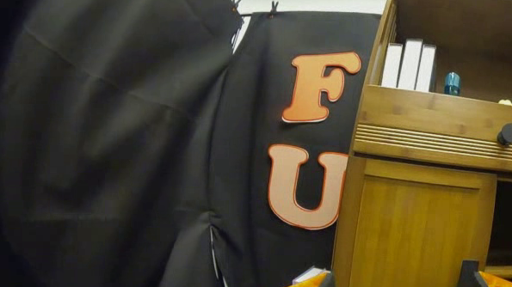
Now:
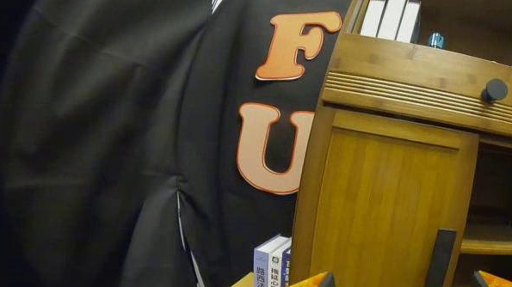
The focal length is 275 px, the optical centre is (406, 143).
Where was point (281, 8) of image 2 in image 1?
[301, 48]
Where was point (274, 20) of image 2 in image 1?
[295, 61]
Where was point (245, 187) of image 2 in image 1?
[277, 223]
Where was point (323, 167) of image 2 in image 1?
[358, 211]
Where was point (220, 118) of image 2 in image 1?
[249, 157]
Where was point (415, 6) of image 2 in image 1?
[431, 50]
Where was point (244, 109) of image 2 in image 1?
[273, 150]
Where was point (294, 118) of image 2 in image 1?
[322, 159]
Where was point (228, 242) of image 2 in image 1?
[261, 272]
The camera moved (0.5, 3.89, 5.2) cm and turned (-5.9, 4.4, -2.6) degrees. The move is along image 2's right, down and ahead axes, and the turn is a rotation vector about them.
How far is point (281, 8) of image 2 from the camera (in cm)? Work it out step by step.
Same point in image 1: (301, 48)
Lens distortion: too large to triangulate
Estimated depth ≈ 85.3 cm
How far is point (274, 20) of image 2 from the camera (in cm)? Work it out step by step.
Same point in image 1: (295, 61)
Lens distortion: too large to triangulate
Estimated depth ≈ 83.5 cm
